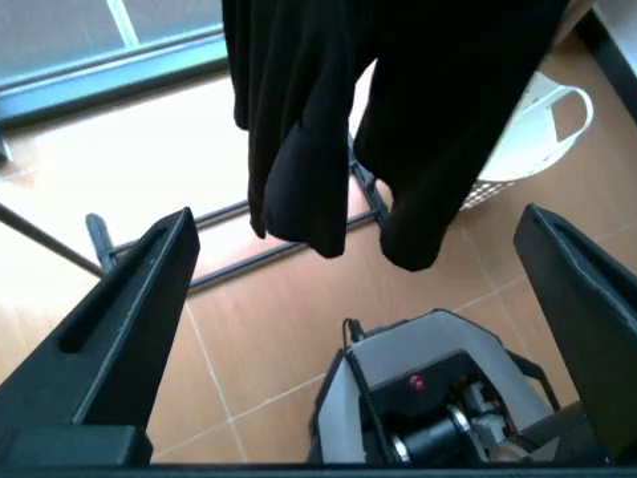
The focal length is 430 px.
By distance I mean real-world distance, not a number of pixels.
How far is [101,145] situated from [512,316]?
1366 millimetres

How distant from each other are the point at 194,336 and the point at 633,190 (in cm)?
155.7

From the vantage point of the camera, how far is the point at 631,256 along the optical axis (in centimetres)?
140.2

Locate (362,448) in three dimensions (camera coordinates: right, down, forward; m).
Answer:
(0.088, 0.416, 0.841)

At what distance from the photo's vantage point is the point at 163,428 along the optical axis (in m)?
1.090

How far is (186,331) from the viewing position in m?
1.173

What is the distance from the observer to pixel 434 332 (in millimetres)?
983

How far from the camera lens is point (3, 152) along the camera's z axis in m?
1.250

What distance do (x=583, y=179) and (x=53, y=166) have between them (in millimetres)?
1727

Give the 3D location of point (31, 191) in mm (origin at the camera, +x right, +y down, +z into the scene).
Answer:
(-831, -136, 1241)

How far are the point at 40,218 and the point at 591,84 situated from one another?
194.0 cm

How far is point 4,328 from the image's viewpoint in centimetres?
112.4

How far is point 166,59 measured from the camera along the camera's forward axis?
1351 millimetres

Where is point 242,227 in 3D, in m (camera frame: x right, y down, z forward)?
(-0.225, -0.033, 1.270)

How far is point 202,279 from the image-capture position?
1208 millimetres

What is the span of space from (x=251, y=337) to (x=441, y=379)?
1.703ft

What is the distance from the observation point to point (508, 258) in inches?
53.16

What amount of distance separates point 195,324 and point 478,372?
0.743 m
